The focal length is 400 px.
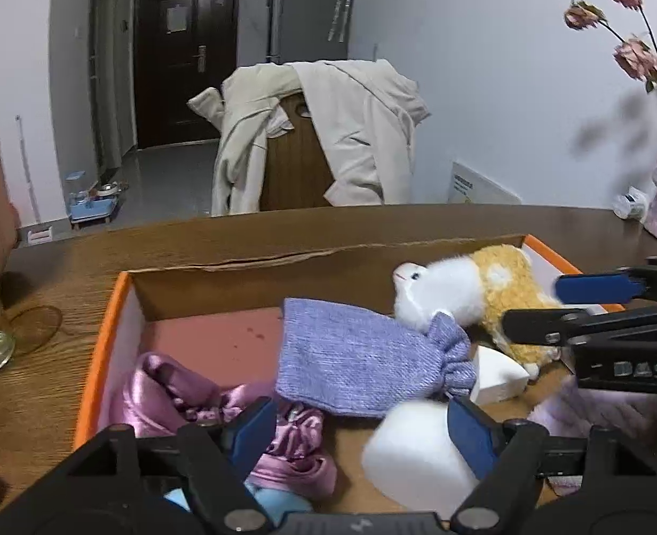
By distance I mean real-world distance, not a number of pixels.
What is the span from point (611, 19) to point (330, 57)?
2.272m

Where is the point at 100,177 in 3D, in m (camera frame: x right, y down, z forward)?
(-1.993, -0.822, 3.020)

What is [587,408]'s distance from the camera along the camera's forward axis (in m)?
0.175

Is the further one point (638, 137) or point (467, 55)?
point (467, 55)

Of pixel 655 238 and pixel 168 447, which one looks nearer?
pixel 168 447

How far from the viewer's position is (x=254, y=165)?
0.940 meters

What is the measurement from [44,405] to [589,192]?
109.5 centimetres

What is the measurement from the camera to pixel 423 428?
15.7cm

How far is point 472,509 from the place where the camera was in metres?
0.057

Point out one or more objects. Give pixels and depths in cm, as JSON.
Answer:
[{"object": "purple knit pouch", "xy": [365, 357], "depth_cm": 22.1}, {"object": "white foam cylinder", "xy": [415, 454], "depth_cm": 15.0}, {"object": "cream coat", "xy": [321, 136], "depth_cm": 95.6}, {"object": "orange box", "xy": [107, 323], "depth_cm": 19.4}]

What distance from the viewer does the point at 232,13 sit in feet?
11.821

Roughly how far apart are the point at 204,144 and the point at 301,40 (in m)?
1.906

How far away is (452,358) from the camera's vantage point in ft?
0.773

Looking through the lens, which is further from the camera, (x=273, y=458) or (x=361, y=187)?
(x=361, y=187)

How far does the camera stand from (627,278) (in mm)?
172

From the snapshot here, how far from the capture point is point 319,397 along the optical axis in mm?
202

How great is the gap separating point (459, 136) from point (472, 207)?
0.995m

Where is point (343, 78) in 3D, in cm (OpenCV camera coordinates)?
(3.0, -48.1, 93.5)
